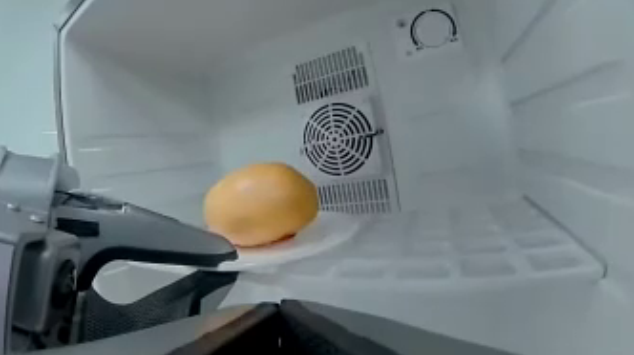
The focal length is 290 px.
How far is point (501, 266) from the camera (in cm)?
12.3
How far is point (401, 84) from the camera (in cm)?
28.1
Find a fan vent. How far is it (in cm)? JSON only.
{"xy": [337, 134], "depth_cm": 31.9}
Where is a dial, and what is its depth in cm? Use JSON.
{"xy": [434, 27], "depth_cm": 25.8}
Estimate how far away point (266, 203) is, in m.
0.202
